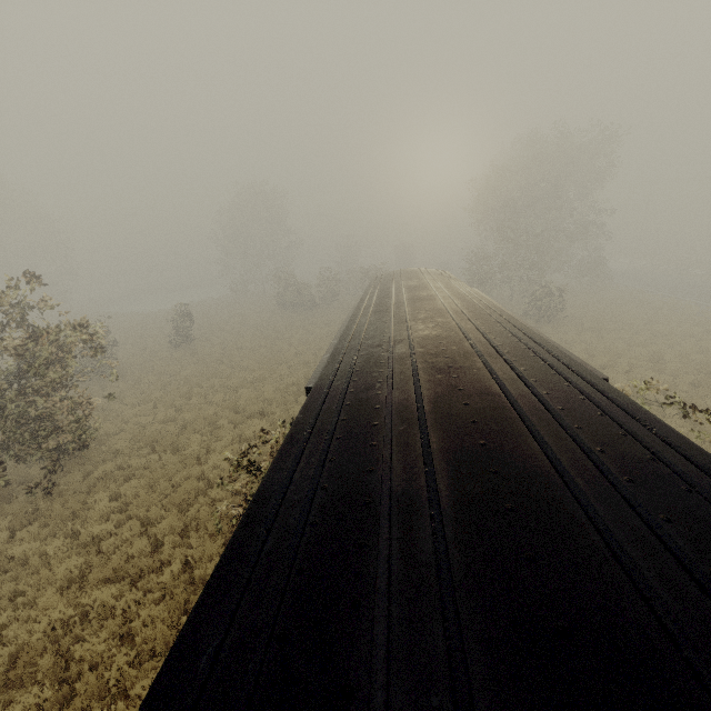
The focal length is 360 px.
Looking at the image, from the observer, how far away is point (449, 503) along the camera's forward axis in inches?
83.9

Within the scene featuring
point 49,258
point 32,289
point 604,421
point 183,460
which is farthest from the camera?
point 49,258

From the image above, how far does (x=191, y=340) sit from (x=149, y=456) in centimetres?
1649

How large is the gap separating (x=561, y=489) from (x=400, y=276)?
40.1 ft

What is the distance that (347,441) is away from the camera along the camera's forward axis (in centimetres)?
306

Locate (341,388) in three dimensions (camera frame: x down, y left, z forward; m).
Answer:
(0.40, 0.17, 4.29)

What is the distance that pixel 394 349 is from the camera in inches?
205

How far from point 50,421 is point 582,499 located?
14325 millimetres

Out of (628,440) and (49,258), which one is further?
(49,258)

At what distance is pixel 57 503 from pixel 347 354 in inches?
412

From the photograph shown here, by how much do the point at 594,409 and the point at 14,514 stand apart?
48.5ft

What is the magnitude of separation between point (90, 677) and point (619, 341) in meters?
25.2

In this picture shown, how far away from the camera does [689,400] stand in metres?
13.2

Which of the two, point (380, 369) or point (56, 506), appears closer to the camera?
point (380, 369)

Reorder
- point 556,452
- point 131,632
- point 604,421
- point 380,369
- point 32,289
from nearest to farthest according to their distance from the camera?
point 556,452, point 604,421, point 380,369, point 131,632, point 32,289

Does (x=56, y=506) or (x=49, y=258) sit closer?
(x=56, y=506)

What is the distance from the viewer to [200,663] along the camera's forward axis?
1.56 meters

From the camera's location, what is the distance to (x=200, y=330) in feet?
106

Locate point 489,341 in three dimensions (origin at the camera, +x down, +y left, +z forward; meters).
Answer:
(-0.20, -1.94, 5.14)
